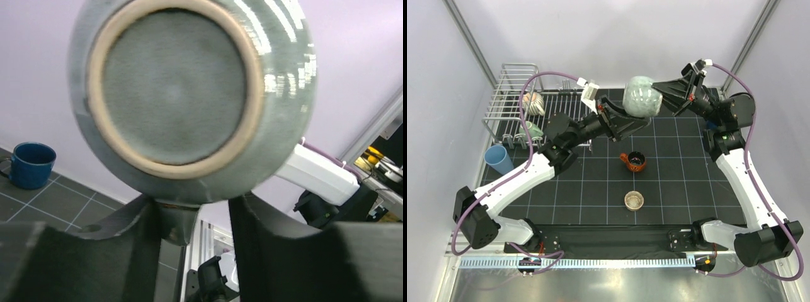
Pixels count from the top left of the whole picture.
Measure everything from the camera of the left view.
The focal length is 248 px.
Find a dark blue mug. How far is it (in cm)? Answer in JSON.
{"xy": [28, 164], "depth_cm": 57.1}
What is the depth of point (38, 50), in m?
0.62
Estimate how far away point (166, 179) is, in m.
0.09
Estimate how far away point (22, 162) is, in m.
0.57
